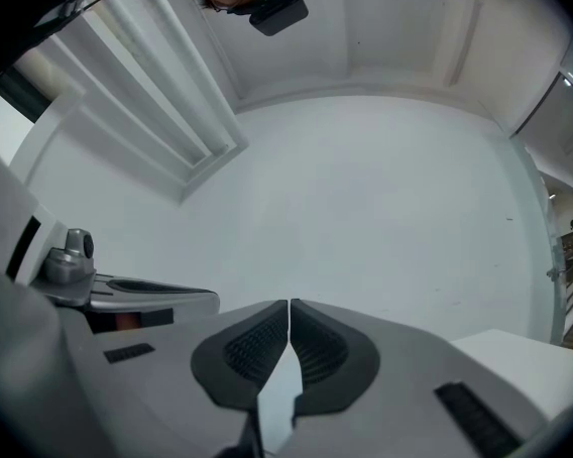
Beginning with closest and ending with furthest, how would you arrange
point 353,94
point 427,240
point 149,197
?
point 427,240 → point 149,197 → point 353,94

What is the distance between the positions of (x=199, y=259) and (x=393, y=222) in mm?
1007

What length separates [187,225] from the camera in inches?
34.02

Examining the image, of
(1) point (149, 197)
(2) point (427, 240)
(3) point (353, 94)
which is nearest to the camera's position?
(2) point (427, 240)

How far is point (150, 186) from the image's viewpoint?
2.303ft

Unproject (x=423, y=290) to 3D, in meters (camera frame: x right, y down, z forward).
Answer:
(0.575, 0.263, 0.492)

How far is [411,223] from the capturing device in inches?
22.43

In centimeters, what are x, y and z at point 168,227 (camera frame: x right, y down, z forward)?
(-76.1, -0.5, 84.9)

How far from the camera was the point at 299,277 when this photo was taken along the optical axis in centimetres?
64.8

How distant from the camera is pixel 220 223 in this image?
31.79 inches

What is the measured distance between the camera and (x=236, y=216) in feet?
2.604

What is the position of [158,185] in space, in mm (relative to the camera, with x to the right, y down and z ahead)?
(-783, -263, 755)

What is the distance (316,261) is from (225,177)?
728 mm

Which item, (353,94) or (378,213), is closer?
(378,213)

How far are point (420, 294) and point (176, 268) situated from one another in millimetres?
1280

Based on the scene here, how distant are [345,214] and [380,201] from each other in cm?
18.1

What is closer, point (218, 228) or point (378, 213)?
point (378, 213)

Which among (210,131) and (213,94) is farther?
(210,131)

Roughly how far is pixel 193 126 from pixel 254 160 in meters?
0.459

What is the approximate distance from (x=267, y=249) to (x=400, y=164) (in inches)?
31.56

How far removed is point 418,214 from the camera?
0.567 m

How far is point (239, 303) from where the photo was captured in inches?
26.91

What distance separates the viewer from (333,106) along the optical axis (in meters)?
0.833
